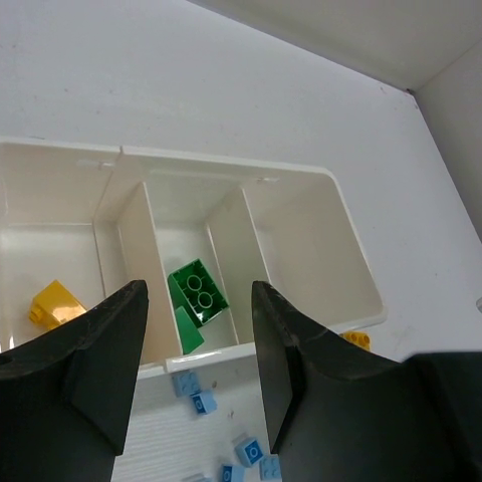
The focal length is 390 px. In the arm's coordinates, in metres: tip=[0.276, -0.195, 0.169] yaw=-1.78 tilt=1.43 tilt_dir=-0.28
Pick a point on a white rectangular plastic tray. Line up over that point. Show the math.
White rectangular plastic tray: at (93, 218)
Going straight down, the gripper lands at: (99, 374)
Gap right in the picture ~ -0.026 m
Gap up in the picture ~ 0.113 m
Picture right, in the arm's axes = (cos(yaw), sin(yaw)) = (cos(-1.78), sin(-1.78)) = (-0.208, -0.978)
Picture up, in the arm's axes = (-sin(yaw), cos(yaw)) = (0.978, -0.208)
Move = gap right * picture right + gap up * picture up = -0.026 * (-0.208, -0.978) + 0.113 * (0.978, -0.208) = (0.116, 0.002) m
New position = tip + move = (0.276, -0.195) + (0.116, 0.002) = (0.392, -0.193) m
Distance to move = sqrt(0.116**2 + 0.002**2) = 0.116 m
Lined up before moving (within 0.02 m)? 0.116 >= 0.02, so no
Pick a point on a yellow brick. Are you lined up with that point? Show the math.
Yellow brick: at (55, 306)
Going straight down, the gripper lands at: (99, 374)
Gap right in the picture ~ -0.041 m
Gap up in the picture ~ 0.030 m
Picture right, in the arm's axes = (cos(yaw), sin(yaw)) = (cos(-1.78), sin(-1.78)) = (-0.208, -0.978)
Picture up, in the arm's axes = (-sin(yaw), cos(yaw)) = (0.978, -0.208)
Move = gap right * picture right + gap up * picture up = -0.041 * (-0.208, -0.978) + 0.030 * (0.978, -0.208) = (0.038, 0.034) m
New position = tip + move = (0.276, -0.195) + (0.038, 0.034) = (0.314, -0.161) m
Distance to move = sqrt(0.038**2 + 0.034**2) = 0.051 m
Lined up (within 0.02 m)? 0.051 >= 0.02, so no
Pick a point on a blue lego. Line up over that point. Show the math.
Blue lego: at (248, 451)
Going straight down, the gripper lands at: (99, 374)
Gap right in the picture ~ 0.120 m
Gap up in the picture ~ -0.046 m
Picture right, in the arm's axes = (cos(yaw), sin(yaw)) = (cos(-1.78), sin(-1.78)) = (-0.208, -0.978)
Picture up, in the arm's axes = (-sin(yaw), cos(yaw)) = (0.978, -0.208)
Move = gap right * picture right + gap up * picture up = 0.120 * (-0.208, -0.978) + (-0.046) * (0.978, -0.208) = (-0.070, -0.108) m
New position = tip + move = (0.276, -0.195) + (-0.070, -0.108) = (0.206, -0.303) m
Distance to move = sqrt((-0.070)**2 + (-0.108)**2) = 0.129 m
Lined up before moving (within 0.02 m)? 0.129 >= 0.02, so no
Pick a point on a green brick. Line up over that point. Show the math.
Green brick: at (194, 291)
Going straight down, the gripper lands at: (99, 374)
Gap right in the picture ~ 0.058 m
Gap up in the picture ~ 0.064 m
Picture right, in the arm's axes = (cos(yaw), sin(yaw)) = (cos(-1.78), sin(-1.78)) = (-0.208, -0.978)
Picture up, in the arm's axes = (-sin(yaw), cos(yaw)) = (0.978, -0.208)
Move = gap right * picture right + gap up * picture up = 0.058 * (-0.208, -0.978) + 0.064 * (0.978, -0.208) = (0.051, -0.070) m
New position = tip + move = (0.276, -0.195) + (0.051, -0.070) = (0.327, -0.265) m
Distance to move = sqrt(0.051**2 + (-0.070)**2) = 0.087 m
Lined up before moving (within 0.02 m)? 0.087 >= 0.02, so no
